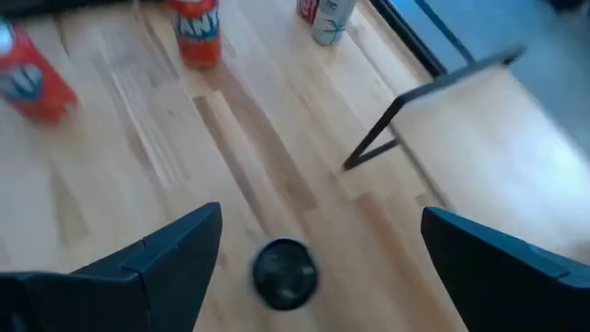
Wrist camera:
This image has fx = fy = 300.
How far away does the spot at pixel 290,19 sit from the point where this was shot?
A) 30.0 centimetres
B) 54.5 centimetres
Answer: B
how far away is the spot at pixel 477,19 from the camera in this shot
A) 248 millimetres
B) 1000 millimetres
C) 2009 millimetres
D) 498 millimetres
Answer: C
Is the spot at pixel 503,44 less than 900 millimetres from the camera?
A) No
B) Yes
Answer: A
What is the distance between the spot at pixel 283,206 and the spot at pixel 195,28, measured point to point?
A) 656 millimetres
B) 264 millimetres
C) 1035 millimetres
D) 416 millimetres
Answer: B
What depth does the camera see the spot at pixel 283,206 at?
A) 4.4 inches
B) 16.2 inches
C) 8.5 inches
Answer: B
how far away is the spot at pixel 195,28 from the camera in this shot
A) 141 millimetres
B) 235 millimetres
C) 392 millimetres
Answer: C
